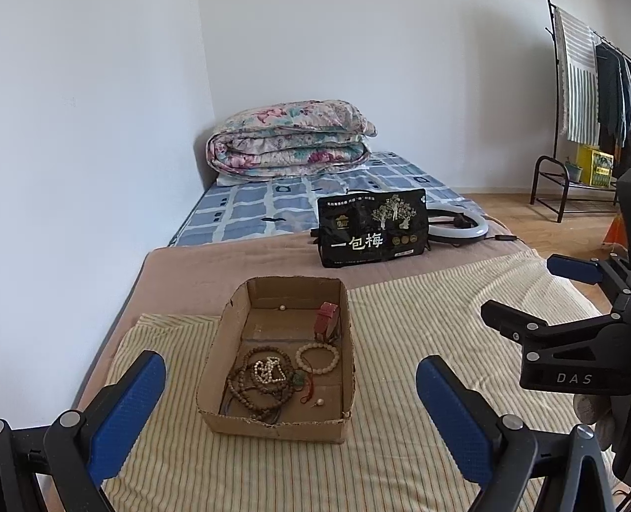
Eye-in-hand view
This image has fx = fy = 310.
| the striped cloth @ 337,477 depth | 26.7 cm. |
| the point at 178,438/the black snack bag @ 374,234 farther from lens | The black snack bag @ 374,234. |
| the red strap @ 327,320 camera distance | 41.2 cm. |
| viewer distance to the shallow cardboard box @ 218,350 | 37.4 cm. |
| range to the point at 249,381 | 38.1 cm. |
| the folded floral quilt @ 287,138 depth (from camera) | 124.4 cm. |
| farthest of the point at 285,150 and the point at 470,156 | The point at 470,156. |
